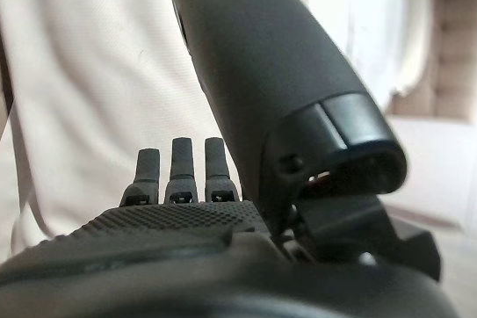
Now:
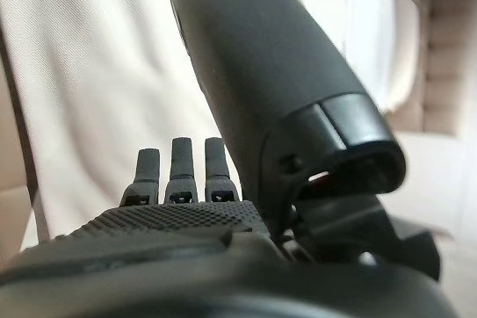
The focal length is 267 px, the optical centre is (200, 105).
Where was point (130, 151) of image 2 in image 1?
[112, 47]
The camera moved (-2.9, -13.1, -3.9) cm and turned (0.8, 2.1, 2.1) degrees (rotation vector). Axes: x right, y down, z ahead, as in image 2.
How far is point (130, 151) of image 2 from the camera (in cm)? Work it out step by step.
In image 1: (112, 47)
Lens distortion: small
With the camera's turn undone = (112, 47) rotated by (-0.8, -2.1, -2.1) degrees = (99, 54)
Disparity in y = 54 - 151 = -97 px
Pixels from centre = 54 - 105 = -51 px
Depth = (focal length * move down - pixels from centre * move ahead) / disparity = (267 * (-13.1) - (-51) * (-3.9)) / (-97) = (-3497.7 - 198.9) / (-97) = -3696.6 / (-97) = 38.1 cm
